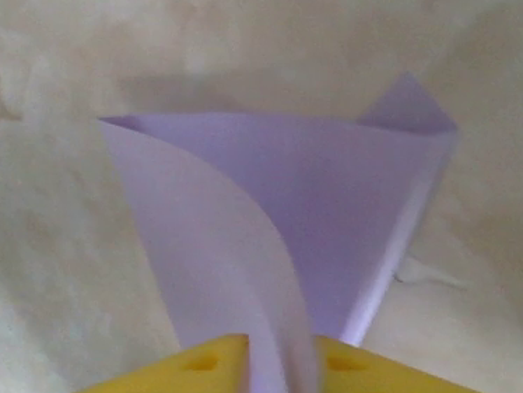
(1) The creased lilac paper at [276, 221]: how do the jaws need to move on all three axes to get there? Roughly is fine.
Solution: 0 centimeters to the right; 1 centimeter up; 3 centimeters forward.
